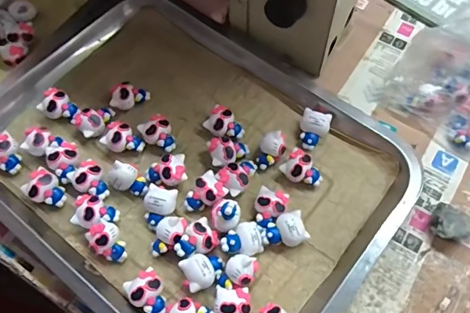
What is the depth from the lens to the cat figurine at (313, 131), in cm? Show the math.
Edges: (318, 110), (308, 150)
Real size parallel to the image plane ≈ 3.7 cm
Apparent size = √((318 − 308)² + (150 − 110)²) = 41 px
Focal length ≈ 440 px
Distance = focal length × real size / apparent size = 440 × 3.7 / 41 = 39.7 cm
